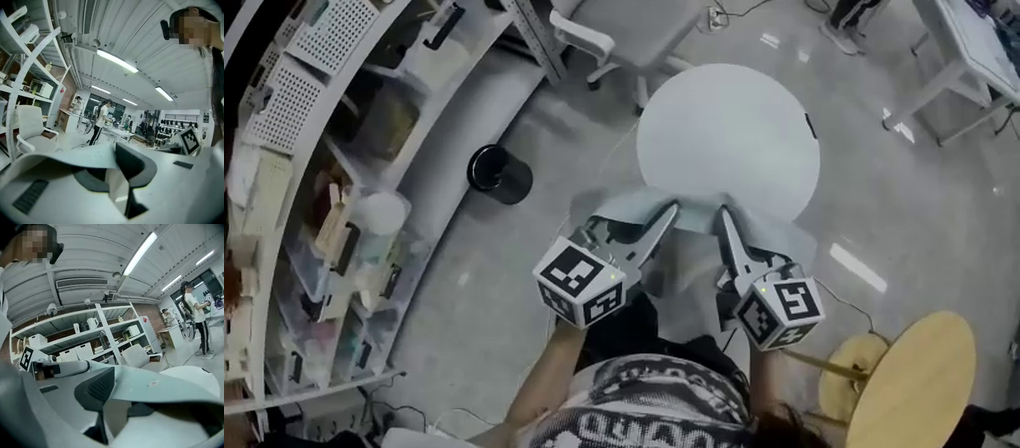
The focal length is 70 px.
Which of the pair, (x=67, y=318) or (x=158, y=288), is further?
(x=158, y=288)

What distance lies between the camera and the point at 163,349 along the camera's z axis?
2263 millimetres

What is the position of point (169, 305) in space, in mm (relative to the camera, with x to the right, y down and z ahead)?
(3661, -2041, 3098)

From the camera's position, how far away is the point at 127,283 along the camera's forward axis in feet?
6.509

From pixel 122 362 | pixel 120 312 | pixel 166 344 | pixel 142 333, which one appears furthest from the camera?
pixel 166 344

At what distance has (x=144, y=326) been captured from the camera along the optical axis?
67.44 inches

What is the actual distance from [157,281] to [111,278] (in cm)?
230.1

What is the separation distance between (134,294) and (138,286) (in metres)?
0.526

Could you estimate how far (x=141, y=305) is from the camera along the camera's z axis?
3011mm

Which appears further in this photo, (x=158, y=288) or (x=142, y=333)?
(x=158, y=288)

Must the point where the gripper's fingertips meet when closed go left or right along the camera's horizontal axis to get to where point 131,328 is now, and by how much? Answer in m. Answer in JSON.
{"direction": "right", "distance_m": 0.441}

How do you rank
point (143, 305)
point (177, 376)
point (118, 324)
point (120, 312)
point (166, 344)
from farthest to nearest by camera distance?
point (143, 305) → point (166, 344) → point (120, 312) → point (118, 324) → point (177, 376)

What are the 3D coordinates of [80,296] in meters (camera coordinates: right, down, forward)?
(-0.861, -1.057, 1.548)

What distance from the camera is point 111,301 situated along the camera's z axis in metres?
2.207

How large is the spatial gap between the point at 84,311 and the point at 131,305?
1271 mm

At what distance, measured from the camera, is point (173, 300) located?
2.836 metres

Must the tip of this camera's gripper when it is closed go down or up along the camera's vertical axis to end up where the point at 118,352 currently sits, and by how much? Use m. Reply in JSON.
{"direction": "down", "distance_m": 0.262}

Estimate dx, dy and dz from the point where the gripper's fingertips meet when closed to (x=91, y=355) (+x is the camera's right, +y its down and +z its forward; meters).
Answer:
(-0.344, 0.253, 0.925)

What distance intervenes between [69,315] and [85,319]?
0.462m

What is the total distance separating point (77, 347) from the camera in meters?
0.973

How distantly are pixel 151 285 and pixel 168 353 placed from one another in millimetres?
3091

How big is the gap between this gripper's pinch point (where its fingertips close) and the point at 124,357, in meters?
1.058

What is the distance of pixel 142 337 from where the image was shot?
5.642 feet

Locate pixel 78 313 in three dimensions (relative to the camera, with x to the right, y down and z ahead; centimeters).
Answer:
(-62.6, -41.1, 113.9)

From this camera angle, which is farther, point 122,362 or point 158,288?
point 158,288

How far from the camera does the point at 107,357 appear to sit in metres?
1.228

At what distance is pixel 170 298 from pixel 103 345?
494.1cm
